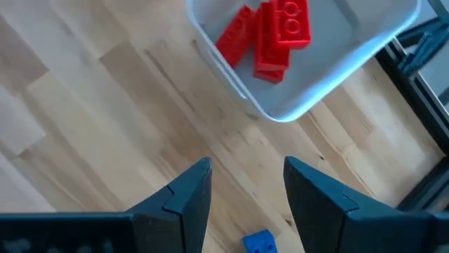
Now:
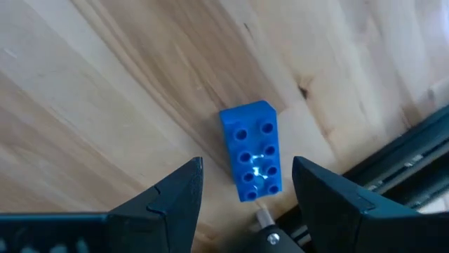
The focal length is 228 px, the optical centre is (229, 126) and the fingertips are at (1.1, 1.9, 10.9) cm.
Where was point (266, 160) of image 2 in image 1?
out of view
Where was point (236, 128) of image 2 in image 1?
[253, 248]
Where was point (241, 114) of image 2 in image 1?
[255, 238]
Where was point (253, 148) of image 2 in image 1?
out of view
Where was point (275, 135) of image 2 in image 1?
[275, 250]
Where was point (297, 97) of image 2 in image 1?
[285, 226]
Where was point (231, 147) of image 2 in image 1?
out of view
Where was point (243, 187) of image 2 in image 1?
out of view
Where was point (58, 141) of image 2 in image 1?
out of view
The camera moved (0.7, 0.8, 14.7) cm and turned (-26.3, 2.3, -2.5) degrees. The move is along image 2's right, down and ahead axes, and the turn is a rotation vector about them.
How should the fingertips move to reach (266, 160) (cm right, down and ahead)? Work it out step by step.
Match in image 1: out of view, so can't triangulate
Estimated depth ≈ 14.5 cm
Right of the camera = (x - centre x) × depth / focal length = (266 - 229) × 14.5 / 228 = 2.4 cm
Down from the camera = (y - centre y) × depth / focal length = (160 - 126) × 14.5 / 228 = 2.2 cm
From the fingertips = (right, down, depth) - fingertips = (2.4, 2.2, 14.5) - (1.1, 1.9, 10.9) = (1.3, 0.3, 3.6) cm
Between the fingers? no
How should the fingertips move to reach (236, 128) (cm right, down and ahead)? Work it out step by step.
Match in image 1: (253, 248)
Lens distortion: small
Without the rotation = (253, 248) rotated by (26.3, -2.3, 2.5) degrees = (239, 134)
Shift in y = 134 - 128 = 6 px, too small to triangulate
Estimated depth ≈ 13.2 cm
Right of the camera = (x - centre x) × depth / focal length = (236 - 229) × 13.2 / 228 = 0.4 cm
Down from the camera = (y - centre y) × depth / focal length = (128 - 126) × 13.2 / 228 = 0.1 cm
From the fingertips = (right, down, depth) - fingertips = (0.4, 0.1, 13.2) - (1.1, 1.9, 10.9) = (-0.7, -1.8, 2.3) cm
Between the fingers? no
